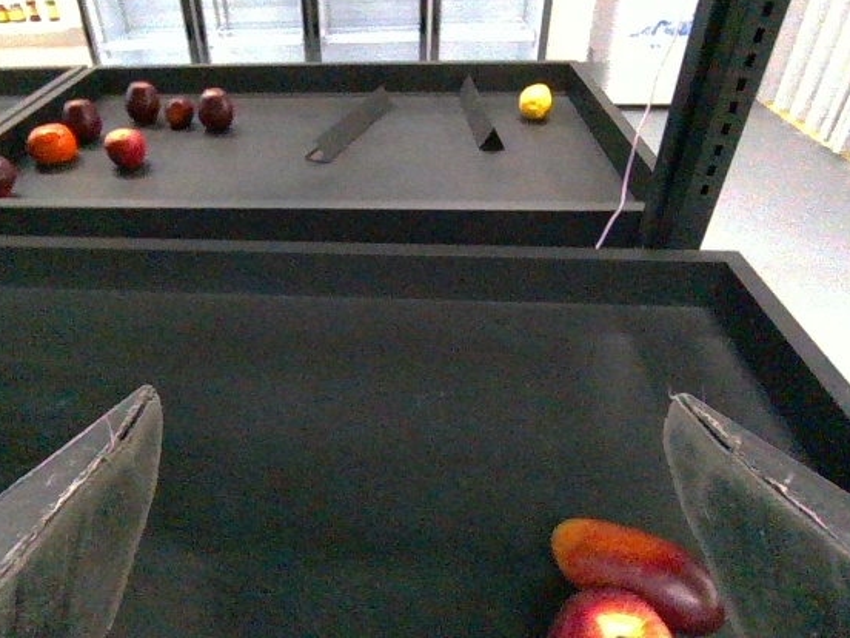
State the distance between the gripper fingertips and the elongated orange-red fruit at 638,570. Roughly 43.3 centimetres.
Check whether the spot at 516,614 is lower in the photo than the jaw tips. Yes.
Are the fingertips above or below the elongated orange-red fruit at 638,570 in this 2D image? Above.
